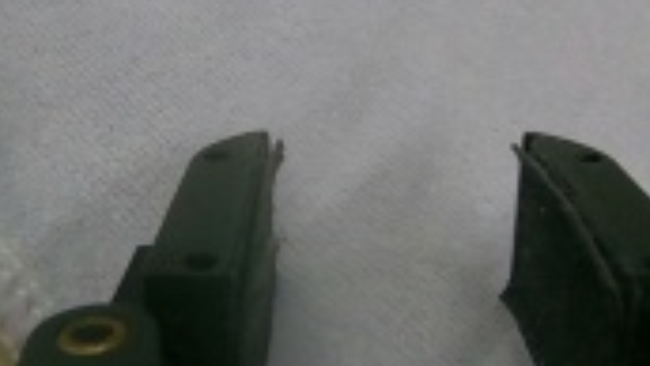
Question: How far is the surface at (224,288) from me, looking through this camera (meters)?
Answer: About 0.07 m.

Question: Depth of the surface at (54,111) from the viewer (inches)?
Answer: About 4 in.

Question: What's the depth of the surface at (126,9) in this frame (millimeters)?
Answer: About 119 mm.

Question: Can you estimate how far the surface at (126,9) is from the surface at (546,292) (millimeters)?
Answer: About 71 mm.

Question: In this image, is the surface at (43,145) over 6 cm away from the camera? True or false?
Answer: True.

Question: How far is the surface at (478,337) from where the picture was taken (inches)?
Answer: About 4 in.

